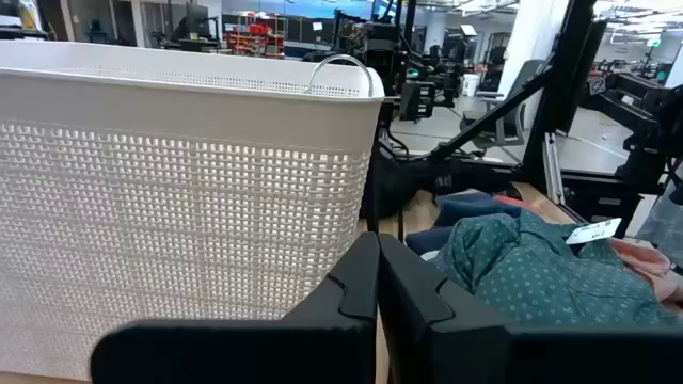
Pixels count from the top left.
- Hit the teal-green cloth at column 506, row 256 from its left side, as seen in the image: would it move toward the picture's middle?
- No
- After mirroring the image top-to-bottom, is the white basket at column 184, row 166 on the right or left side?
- Left
